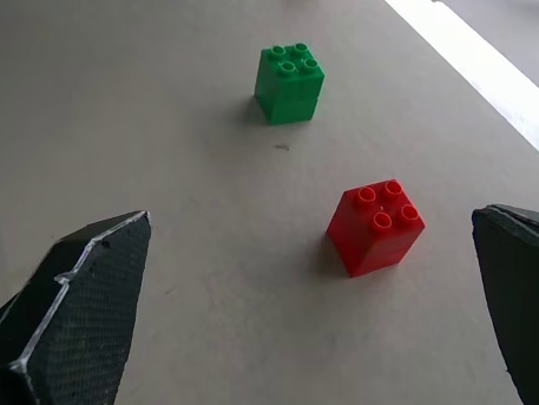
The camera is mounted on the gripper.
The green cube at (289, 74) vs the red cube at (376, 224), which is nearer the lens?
the red cube
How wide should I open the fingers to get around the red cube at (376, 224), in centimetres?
4.3 centimetres
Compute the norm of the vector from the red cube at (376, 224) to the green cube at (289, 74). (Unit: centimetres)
10.5 centimetres
